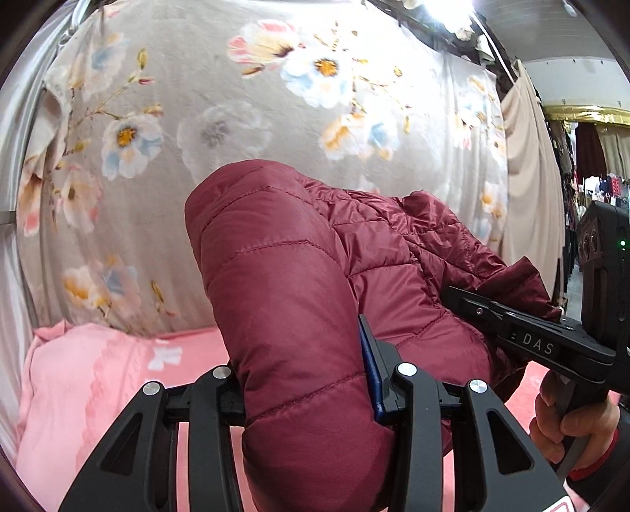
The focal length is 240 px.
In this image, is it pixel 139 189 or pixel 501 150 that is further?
pixel 501 150

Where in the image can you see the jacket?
(299,276)

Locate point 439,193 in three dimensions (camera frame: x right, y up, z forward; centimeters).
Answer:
(45.8, 26.1, 79.9)

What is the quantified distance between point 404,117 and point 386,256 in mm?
732

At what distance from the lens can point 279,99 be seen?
1.566 feet

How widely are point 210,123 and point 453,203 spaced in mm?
858

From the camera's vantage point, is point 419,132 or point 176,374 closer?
point 176,374

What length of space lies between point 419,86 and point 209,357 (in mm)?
1090

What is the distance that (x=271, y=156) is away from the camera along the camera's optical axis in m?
0.521

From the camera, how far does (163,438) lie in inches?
1.87

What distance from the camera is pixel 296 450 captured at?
5.5cm

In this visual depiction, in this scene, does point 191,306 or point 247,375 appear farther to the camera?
point 191,306

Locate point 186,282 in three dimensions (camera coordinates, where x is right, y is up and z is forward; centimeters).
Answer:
(-33.0, -5.0, 55.4)

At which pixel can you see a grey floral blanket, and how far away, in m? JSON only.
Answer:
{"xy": [244, 130], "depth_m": 0.472}

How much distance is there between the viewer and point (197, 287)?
57.0cm

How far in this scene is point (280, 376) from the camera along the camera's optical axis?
0.229 feet

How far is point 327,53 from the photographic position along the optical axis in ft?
1.562

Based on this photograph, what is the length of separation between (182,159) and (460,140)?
0.971 m

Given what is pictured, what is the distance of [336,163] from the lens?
0.613 m
